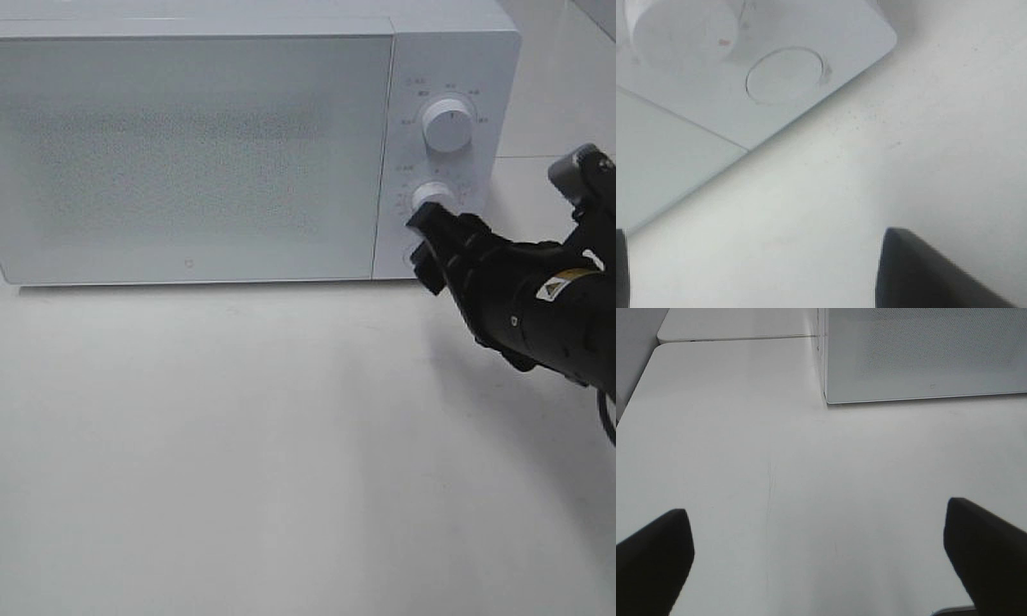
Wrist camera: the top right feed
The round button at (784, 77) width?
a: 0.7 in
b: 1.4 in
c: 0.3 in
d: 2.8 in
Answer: b
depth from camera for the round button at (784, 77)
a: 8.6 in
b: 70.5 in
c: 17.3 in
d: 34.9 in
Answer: a
